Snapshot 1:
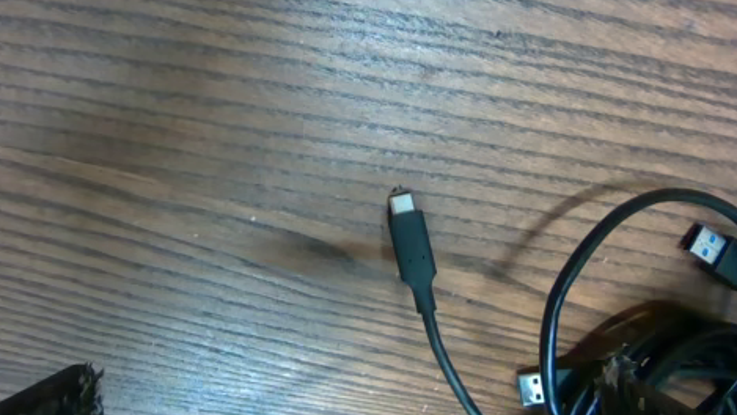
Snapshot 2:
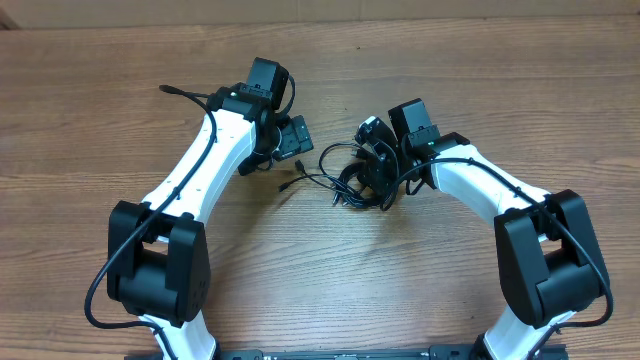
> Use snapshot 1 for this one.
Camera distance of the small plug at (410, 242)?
17.9 cm
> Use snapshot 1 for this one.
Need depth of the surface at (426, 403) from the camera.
20.4 cm
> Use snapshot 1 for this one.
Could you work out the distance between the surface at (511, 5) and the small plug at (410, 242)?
8.4 cm
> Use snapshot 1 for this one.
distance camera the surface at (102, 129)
15.2 cm
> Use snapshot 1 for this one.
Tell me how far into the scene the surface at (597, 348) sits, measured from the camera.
21.2 cm
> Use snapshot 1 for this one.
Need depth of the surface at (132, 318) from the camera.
17.1 cm
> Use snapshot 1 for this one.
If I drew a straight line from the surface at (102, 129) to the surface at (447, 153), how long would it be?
11.0 cm
